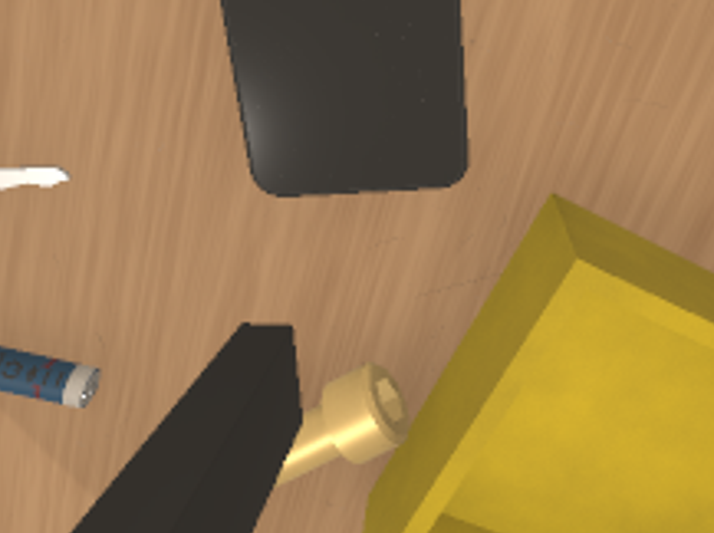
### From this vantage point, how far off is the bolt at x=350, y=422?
Approximately 9.6 in.

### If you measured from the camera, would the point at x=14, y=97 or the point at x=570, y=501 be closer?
Looks like the point at x=14, y=97.

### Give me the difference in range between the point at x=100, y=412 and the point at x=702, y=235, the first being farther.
Estimated 2.5 in.

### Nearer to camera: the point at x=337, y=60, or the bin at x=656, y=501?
Pretty sure it's the point at x=337, y=60.

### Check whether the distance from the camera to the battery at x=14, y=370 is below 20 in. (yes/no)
Yes

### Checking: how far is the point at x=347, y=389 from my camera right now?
Roughly 9.8 in from the viewpoint.

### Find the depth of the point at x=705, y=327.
7.3 in or so.

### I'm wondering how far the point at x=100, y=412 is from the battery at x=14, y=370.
Just about 1.4 in.

